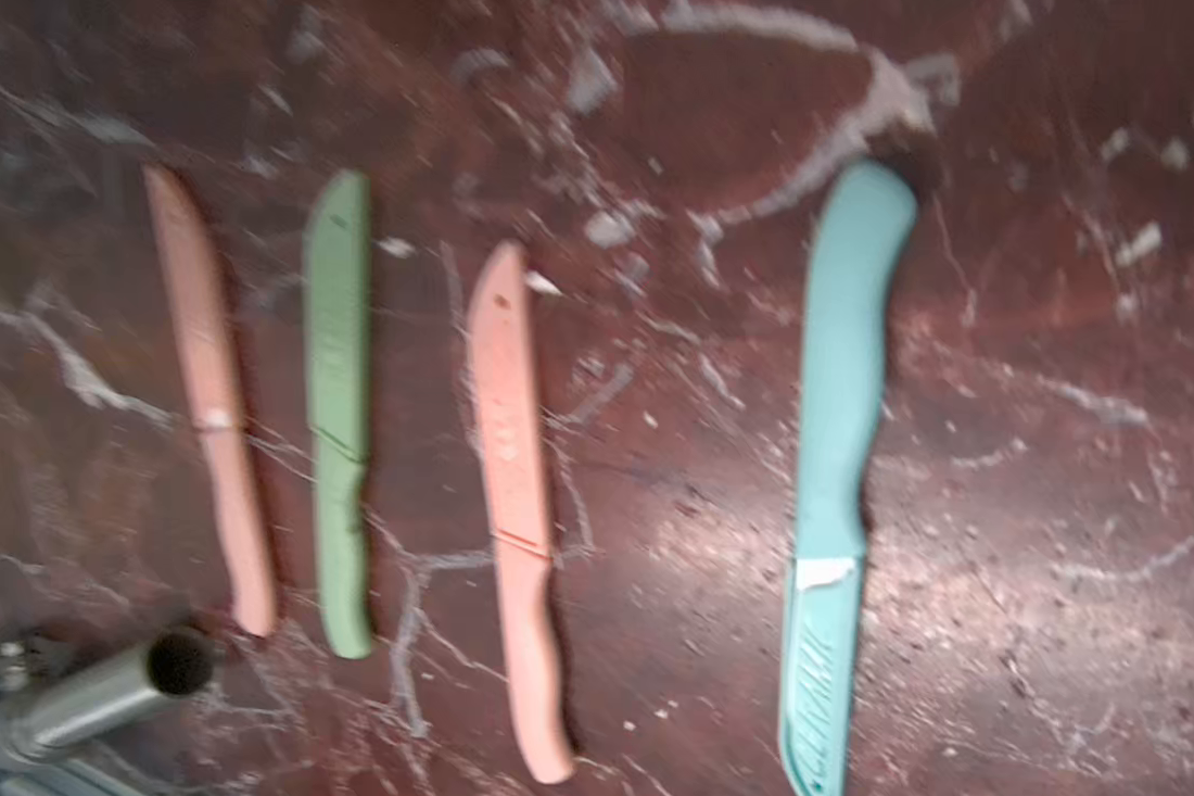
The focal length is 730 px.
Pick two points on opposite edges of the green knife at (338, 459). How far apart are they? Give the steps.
Real span ≈ 16.5 cm
Edges: (337, 176), (340, 655)
Span in the image = √((340 - 337)² + (655 - 176)²) = 479 px
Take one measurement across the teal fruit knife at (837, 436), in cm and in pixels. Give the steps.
Real span ≈ 15.9 cm
Edges: (795, 789), (871, 164)
Span in the image = √((871 - 795)² + (789 - 164)²) = 630 px
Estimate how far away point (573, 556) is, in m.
0.232
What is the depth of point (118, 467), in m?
0.332
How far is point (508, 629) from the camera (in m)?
0.243
